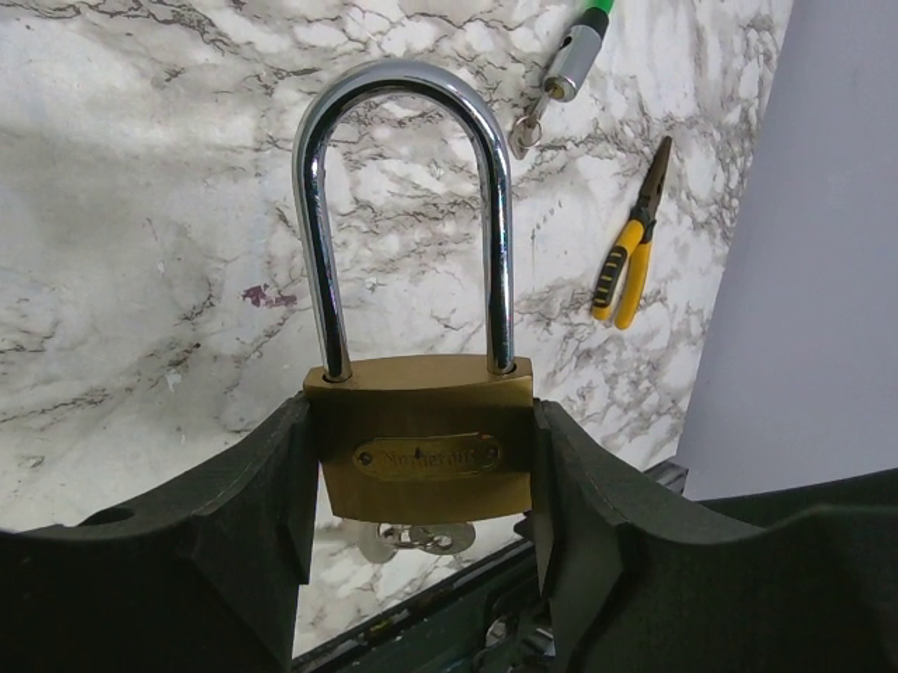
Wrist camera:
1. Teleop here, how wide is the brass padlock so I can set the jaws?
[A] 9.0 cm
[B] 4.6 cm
B
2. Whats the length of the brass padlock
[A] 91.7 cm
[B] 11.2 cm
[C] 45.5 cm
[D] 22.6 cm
B
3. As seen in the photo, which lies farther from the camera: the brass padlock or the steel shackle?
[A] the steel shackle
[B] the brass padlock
B
